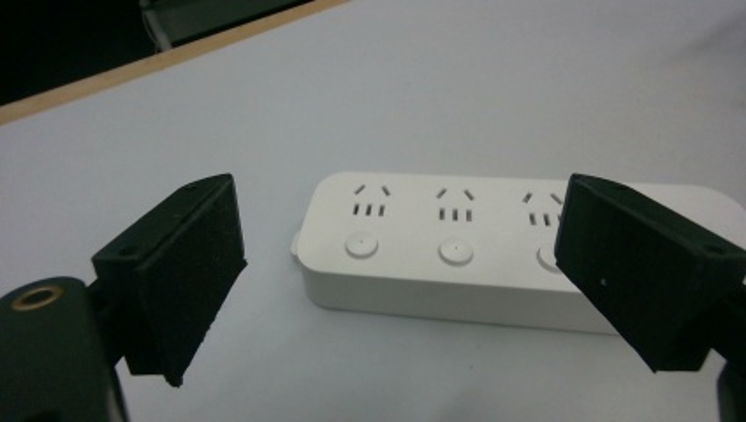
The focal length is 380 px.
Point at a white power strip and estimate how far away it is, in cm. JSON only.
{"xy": [428, 247], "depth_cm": 17.4}
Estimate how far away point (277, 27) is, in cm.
46.4
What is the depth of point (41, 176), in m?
0.285
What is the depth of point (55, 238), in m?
0.238
